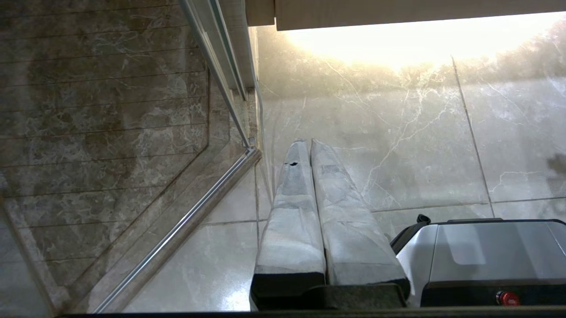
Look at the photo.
**Question:** What is the distance between the spot at (69,20) and the spot at (403,256), measured point to point?
1: 414.2 cm
2: 207.2 cm
3: 828.3 cm
4: 103.6 cm
**Answer:** 4: 103.6 cm

**Question:** What is the distance between the spot at (33,140) and the spot at (394,111), measured point to point?
1: 91.4 cm
2: 154.5 cm
**Answer:** 1: 91.4 cm

**Question:** What is the distance between the spot at (395,117) and the spot at (84,283), measured point to point?
1: 155.3 cm
2: 82.9 cm
3: 545.7 cm
4: 291.1 cm
**Answer:** 2: 82.9 cm

**Question:** What distance is the spot at (33,140) from the camera at?
1: 72.1 cm
2: 127.9 cm
3: 22.9 cm
4: 40.6 cm
**Answer:** 1: 72.1 cm

**Question:** please estimate depth for the spot at (395,117)
1: 49.2 cm
2: 114.7 cm
3: 32.2 cm
4: 75.1 cm
**Answer:** 4: 75.1 cm

**Question:** Tell me the depth offset from the spot at (403,256) to the spot at (319,94).
1: 32.0 cm
2: 21.7 cm
**Answer:** 1: 32.0 cm

